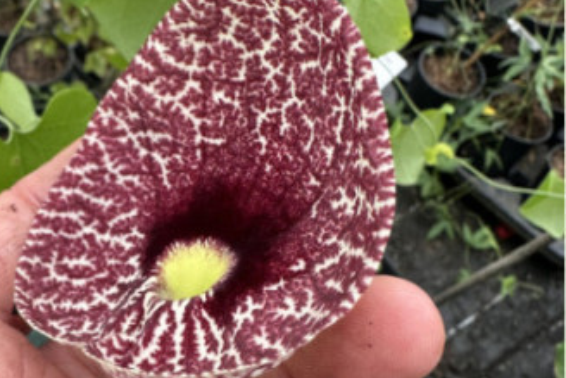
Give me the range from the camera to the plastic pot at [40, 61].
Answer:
around 1.4 m
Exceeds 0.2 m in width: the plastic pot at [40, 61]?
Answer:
no
